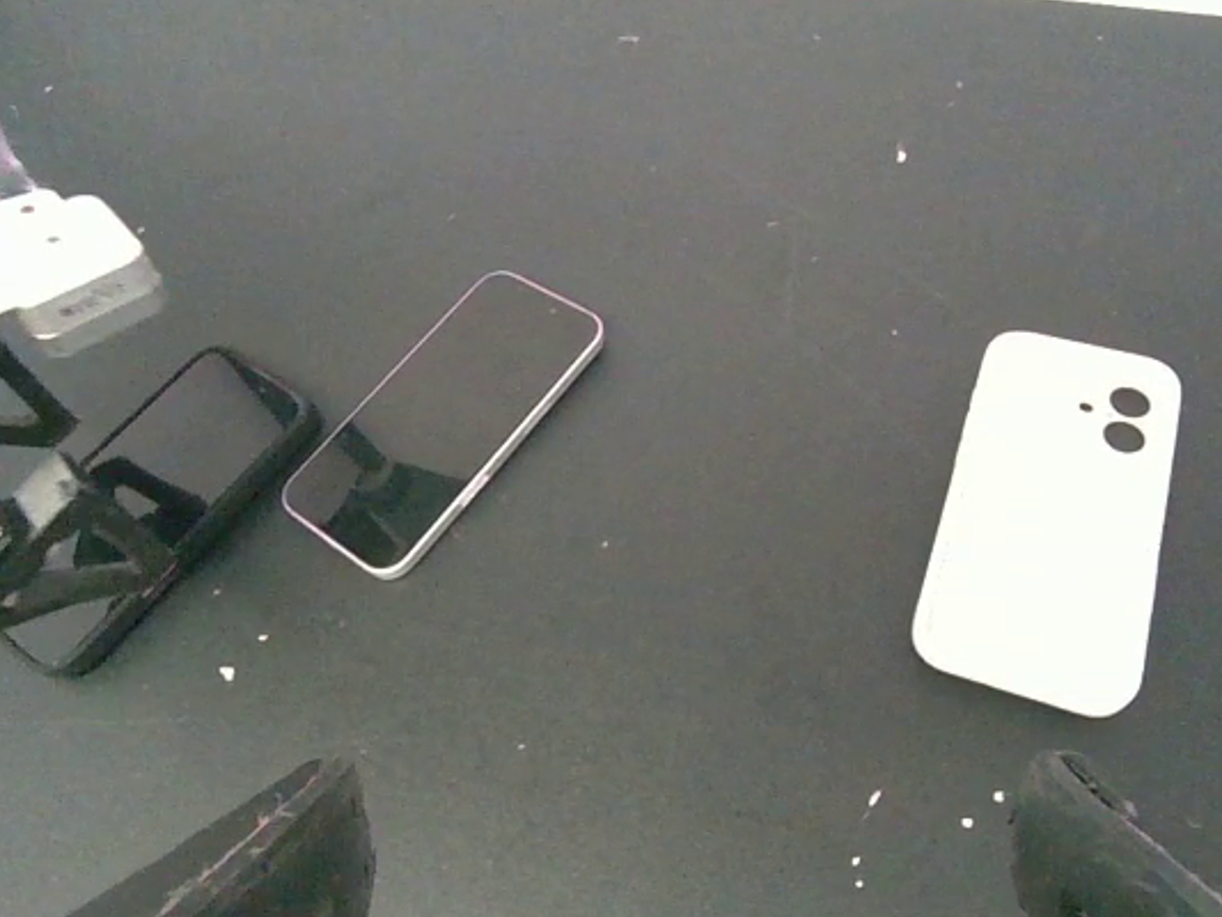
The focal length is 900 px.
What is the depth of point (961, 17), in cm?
49.1
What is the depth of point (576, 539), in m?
0.356
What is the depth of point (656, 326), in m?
0.405
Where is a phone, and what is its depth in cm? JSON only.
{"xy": [409, 459], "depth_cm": 38.3}
